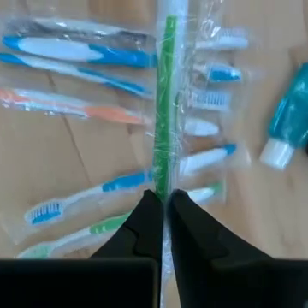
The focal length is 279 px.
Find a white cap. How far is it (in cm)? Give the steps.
Pixel: (277, 154)
Edges: (271, 166), (283, 142)
Size in pixels = √((283 - 271)² + (166 - 142)²) = 27 px
Real size ≈ 2.2 cm
Depth = focal length × real size / size in pixels = 279 × 2.2 / 27 = 22.7 cm
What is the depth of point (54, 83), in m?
0.218
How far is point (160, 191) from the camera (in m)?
0.099
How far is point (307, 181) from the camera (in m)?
0.259
